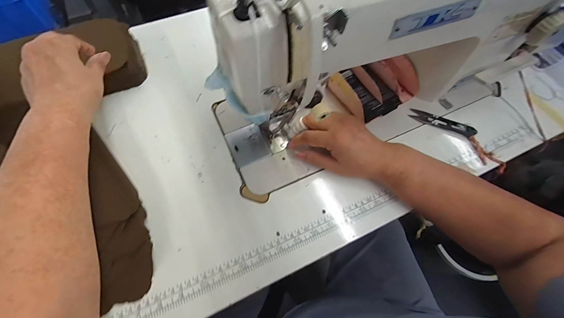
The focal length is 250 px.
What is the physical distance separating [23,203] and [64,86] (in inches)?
5.33

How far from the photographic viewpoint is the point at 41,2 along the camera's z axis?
2.762 ft

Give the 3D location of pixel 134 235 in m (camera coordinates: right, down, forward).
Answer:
(-0.184, 0.095, 0.315)

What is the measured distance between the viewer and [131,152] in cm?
37.8

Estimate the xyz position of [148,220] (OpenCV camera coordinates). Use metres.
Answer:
(-0.178, 0.082, 0.334)

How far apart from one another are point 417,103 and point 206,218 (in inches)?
15.29

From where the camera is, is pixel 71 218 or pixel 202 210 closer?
pixel 71 218

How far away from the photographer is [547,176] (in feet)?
2.405

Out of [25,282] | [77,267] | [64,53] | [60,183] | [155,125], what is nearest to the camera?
[25,282]

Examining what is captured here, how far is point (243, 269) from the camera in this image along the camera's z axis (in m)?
0.315

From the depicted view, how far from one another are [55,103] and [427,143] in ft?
1.598

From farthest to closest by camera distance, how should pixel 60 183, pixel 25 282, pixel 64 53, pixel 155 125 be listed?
pixel 155 125 > pixel 64 53 > pixel 60 183 > pixel 25 282

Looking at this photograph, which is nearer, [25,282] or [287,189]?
[25,282]

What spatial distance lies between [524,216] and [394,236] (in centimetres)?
24.0

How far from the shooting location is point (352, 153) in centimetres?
33.2

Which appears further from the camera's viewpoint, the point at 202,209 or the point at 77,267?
the point at 202,209

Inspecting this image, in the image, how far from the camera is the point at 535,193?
2.553 ft

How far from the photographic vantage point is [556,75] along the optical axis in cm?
45.1

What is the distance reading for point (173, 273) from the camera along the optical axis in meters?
0.310

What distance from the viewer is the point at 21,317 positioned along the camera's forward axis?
0.159 m

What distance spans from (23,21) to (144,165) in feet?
2.535

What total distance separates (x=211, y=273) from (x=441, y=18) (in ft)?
1.237

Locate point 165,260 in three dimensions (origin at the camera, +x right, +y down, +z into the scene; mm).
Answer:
(-145, 127, 315)
